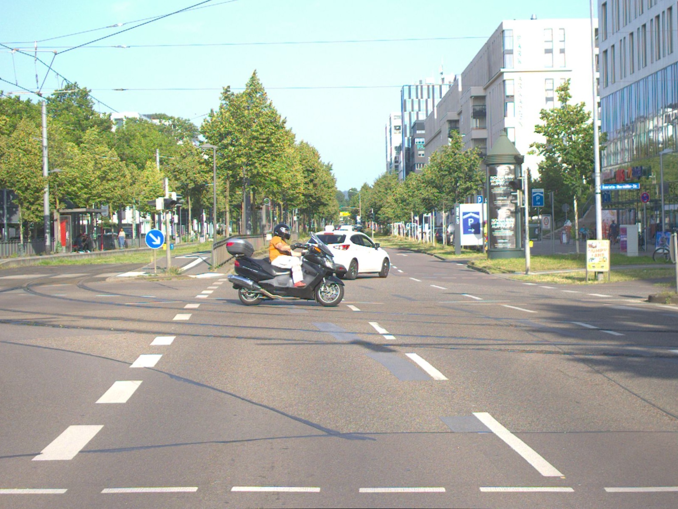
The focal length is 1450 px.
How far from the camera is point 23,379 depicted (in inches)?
560

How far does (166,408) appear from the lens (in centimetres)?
1190

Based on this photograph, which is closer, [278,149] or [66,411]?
[66,411]

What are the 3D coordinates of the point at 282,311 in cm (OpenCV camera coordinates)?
(-97, 98, 2515)

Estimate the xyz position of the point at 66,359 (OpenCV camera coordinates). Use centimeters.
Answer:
(-309, 118, 1649)

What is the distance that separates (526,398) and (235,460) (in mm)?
3824

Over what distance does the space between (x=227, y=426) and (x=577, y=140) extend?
4605 centimetres

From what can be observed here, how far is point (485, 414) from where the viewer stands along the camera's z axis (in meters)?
11.4

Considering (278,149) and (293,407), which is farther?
(278,149)

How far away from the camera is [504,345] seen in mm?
17552

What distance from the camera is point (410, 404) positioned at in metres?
12.0

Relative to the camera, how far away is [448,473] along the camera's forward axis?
8816mm

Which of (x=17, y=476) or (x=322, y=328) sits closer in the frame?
(x=17, y=476)

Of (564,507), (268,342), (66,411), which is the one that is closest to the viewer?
(564,507)

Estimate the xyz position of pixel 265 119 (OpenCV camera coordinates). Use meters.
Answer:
(-3.30, -6.02, 65.46)

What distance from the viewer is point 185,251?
48974 mm

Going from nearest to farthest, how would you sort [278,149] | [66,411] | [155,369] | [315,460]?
[315,460] → [66,411] → [155,369] → [278,149]

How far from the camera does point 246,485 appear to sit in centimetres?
841

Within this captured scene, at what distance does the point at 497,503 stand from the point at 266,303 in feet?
66.0

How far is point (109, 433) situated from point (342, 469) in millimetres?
2330

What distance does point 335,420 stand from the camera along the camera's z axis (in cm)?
1113

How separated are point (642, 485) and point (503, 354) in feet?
25.7

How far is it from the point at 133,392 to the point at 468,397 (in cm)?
299
